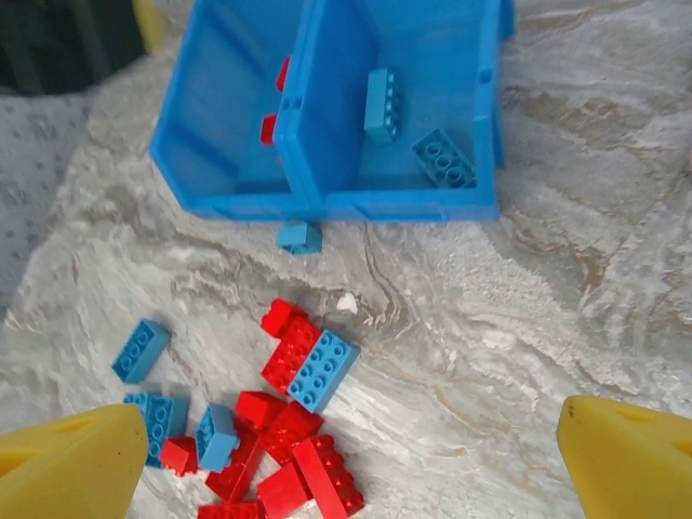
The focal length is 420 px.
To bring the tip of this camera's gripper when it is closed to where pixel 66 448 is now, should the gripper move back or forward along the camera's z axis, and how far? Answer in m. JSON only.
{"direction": "back", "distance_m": 0.023}

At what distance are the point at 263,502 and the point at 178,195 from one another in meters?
0.288

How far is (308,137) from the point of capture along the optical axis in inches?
13.26

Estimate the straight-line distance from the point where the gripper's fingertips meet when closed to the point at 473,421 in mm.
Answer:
257

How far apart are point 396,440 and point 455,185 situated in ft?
0.703

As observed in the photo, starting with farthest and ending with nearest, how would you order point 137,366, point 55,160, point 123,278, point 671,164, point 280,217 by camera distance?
point 55,160, point 123,278, point 137,366, point 280,217, point 671,164

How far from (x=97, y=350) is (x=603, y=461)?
21.83 inches

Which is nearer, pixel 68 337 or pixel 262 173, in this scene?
pixel 262 173

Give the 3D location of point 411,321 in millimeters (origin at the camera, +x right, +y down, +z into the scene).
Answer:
(54, 52, 358)

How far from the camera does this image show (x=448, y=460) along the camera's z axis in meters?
0.316

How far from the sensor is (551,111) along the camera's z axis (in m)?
0.361

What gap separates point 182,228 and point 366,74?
27.6 centimetres

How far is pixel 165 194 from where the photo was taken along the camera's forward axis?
21.05 inches

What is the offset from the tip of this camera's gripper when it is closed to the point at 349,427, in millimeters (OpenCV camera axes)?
(1, 105, 260)

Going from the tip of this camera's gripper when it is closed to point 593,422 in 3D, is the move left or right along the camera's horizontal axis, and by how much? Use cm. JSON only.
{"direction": "right", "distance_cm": 4.7}

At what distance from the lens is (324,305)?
15.59 inches

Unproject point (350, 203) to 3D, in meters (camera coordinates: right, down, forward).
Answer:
(0.003, -0.047, 0.351)

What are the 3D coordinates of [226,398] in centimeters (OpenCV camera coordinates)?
(-11.8, 13.5, 41.1)

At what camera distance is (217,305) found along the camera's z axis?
448 millimetres

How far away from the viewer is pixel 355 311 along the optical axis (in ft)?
1.252

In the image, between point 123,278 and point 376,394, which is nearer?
point 376,394

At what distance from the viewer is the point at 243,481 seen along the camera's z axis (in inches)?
14.25

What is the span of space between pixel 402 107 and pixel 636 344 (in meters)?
0.287

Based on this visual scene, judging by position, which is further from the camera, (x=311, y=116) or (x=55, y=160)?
(x=55, y=160)

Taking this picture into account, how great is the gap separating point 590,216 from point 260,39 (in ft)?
1.307

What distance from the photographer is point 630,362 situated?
287 millimetres

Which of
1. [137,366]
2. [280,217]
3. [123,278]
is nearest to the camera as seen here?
[280,217]
